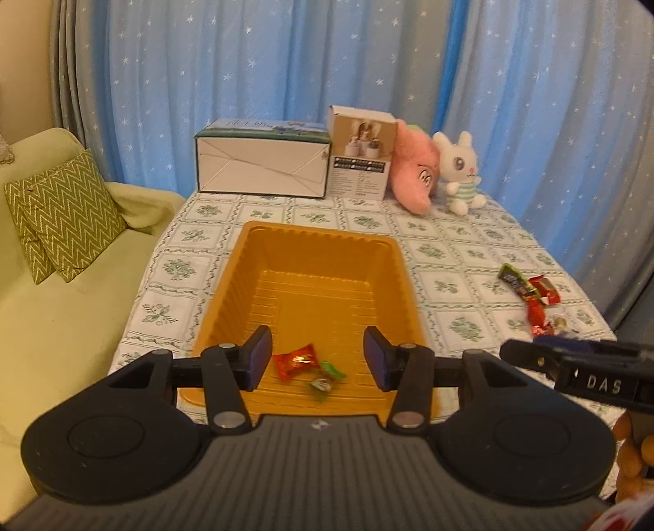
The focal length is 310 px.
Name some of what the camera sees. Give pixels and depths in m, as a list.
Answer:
- orange tray [315, 253]: 0.428 m
- red candy [295, 360]: 0.300 m

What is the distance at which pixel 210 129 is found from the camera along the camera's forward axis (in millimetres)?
580

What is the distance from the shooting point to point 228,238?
1.598 feet

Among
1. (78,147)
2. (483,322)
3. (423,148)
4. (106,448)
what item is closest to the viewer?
(106,448)

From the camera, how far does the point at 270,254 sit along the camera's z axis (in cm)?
42.8

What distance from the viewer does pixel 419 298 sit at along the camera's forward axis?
1.400 ft

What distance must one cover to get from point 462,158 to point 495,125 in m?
0.302

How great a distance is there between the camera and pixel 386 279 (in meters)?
0.396

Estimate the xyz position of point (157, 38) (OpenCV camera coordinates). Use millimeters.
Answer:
(-576, -786, 763)

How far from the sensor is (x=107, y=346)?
2.140 feet

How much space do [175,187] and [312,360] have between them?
1.067 m

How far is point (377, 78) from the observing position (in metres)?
0.759

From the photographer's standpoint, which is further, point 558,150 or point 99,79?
point 99,79

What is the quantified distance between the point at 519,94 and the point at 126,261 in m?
1.407

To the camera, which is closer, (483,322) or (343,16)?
(483,322)

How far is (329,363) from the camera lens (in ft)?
1.021

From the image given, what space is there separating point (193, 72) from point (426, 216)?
0.864 m

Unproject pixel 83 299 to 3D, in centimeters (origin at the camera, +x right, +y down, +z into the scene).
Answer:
(-74.1, 12.9, 74.2)
